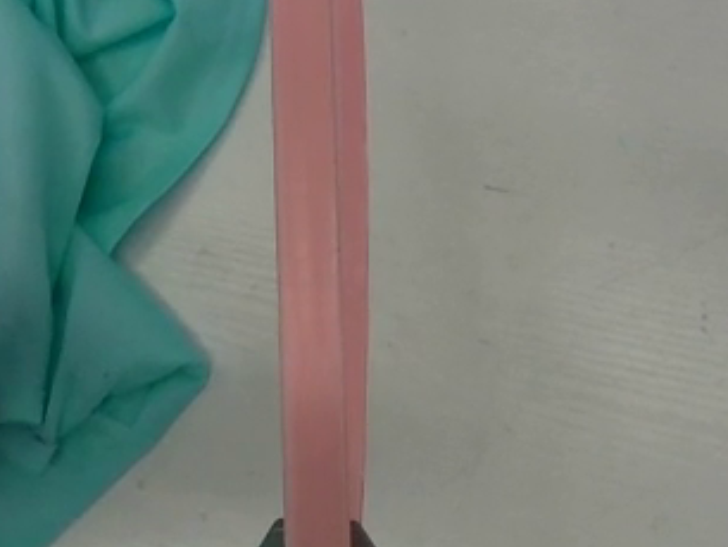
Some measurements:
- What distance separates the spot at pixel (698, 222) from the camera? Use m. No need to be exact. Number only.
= 0.37
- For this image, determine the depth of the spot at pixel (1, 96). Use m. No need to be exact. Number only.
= 0.40
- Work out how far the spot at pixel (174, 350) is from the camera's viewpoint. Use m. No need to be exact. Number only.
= 0.39
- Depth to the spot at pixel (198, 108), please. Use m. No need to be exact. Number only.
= 0.43
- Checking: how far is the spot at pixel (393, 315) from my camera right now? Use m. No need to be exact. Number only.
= 0.39
